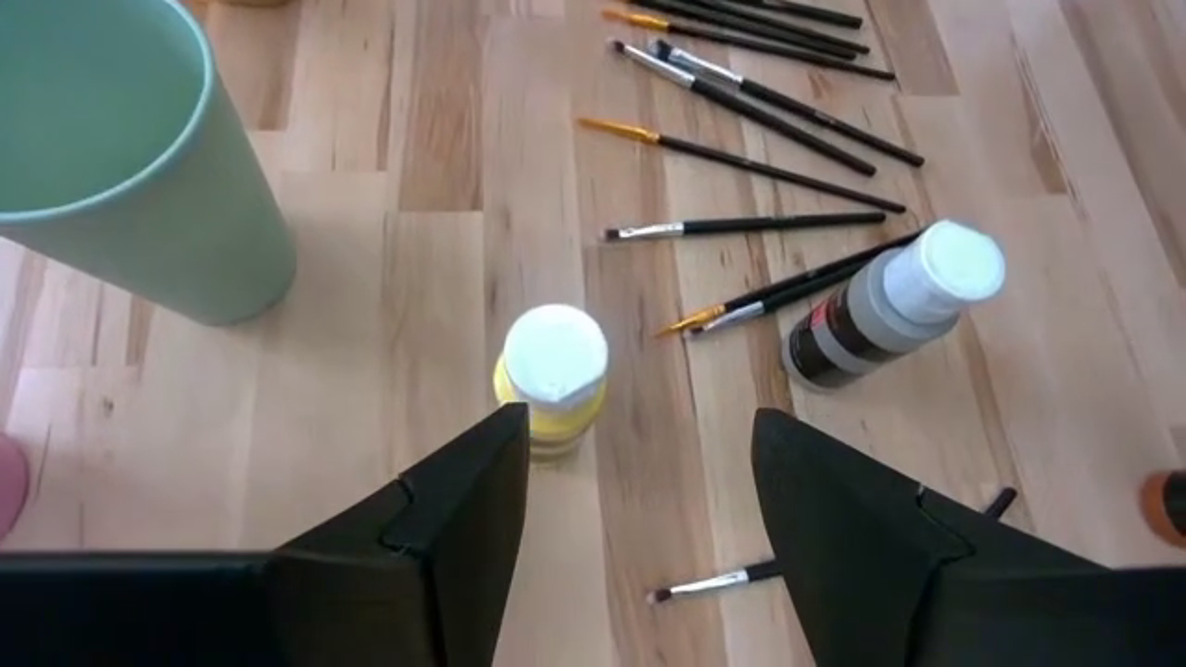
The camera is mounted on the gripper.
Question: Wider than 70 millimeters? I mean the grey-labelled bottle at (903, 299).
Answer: No

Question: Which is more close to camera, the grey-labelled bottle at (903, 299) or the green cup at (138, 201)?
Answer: The green cup

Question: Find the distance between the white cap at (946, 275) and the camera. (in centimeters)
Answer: Approximately 17.9 centimeters

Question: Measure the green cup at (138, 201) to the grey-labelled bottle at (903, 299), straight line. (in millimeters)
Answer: Approximately 224 millimeters

